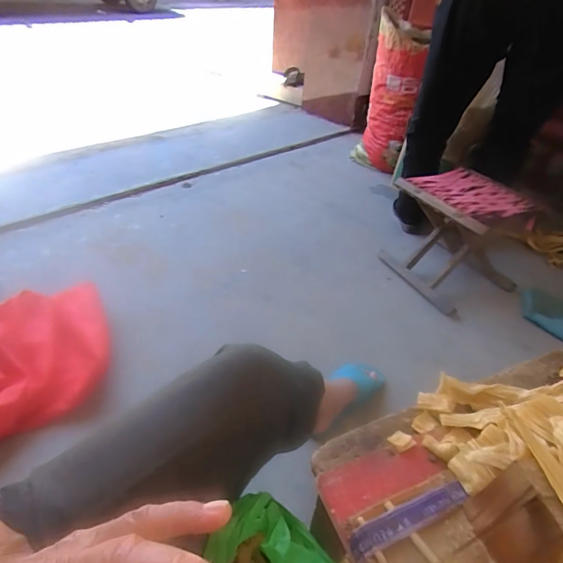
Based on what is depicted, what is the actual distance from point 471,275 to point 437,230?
0.577ft

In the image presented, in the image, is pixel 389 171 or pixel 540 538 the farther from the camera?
pixel 389 171

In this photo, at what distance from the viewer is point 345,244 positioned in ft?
4.464

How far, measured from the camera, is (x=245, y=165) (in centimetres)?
184.7

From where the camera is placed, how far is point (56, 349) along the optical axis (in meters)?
0.903

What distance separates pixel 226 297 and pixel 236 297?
0.099ft

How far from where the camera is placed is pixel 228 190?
1.655 metres

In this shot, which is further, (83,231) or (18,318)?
(83,231)

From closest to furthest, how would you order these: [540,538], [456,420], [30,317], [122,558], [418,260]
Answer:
[122,558] < [540,538] < [456,420] < [30,317] < [418,260]

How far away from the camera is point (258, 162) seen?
1.891 meters

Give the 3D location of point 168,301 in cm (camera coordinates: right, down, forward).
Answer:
(-31.7, 5.7, 112.4)

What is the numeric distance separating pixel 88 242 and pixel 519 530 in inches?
53.85

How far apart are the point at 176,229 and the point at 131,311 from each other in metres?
0.408

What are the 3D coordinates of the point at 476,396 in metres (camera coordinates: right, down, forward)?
(0.181, 0.107, 0.372)

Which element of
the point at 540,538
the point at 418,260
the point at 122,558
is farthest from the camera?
the point at 418,260

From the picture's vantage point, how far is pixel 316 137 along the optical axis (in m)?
2.163

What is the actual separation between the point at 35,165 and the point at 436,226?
1.623 m

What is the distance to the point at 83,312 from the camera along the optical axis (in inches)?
37.98

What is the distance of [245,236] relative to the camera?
4.627 ft

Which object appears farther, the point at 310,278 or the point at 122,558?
the point at 310,278

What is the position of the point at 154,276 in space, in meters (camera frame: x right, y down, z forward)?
(-0.379, -0.015, 1.205)

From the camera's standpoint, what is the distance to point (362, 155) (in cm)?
192.7

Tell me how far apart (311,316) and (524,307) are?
61.1 centimetres
